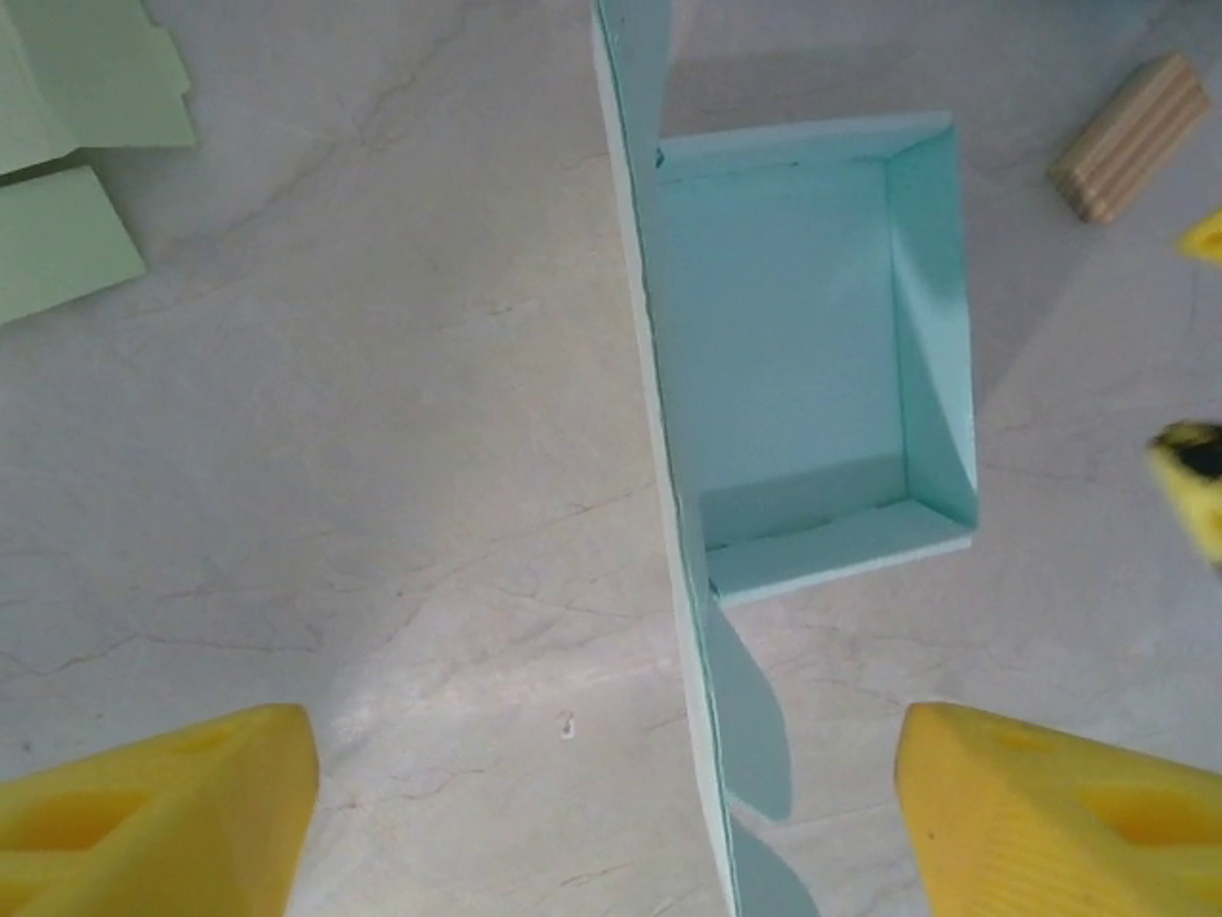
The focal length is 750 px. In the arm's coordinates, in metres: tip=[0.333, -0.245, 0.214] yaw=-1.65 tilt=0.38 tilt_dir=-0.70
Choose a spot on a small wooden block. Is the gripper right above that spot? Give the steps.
Small wooden block: at (1156, 109)
Spot straight below the gripper: (484, 482)
Offset right in the picture ≈ 0.259 m
Offset up in the picture ≈ 0.138 m
Picture right, in the arm's axes = (cos(yaw), sin(yaw)) = (cos(-1.65), sin(-1.65)) = (-0.079, -0.997)
Picture up, in the arm's axes = (-sin(yaw), cos(yaw)) = (0.997, -0.079)
Move = offset right · picture right + offset up · picture up = 0.259 · (-0.079, -0.997) + 0.138 · (0.997, -0.079) = (0.117, -0.269) m
Goal = tip + move = (0.333, -0.245) + (0.117, -0.269) = (0.450, -0.514) m
Distance to move = √(0.117² + (-0.269)²) = 0.293 m
Lined up (within 0.02 m)? 0.293 ≥ 0.02, so no
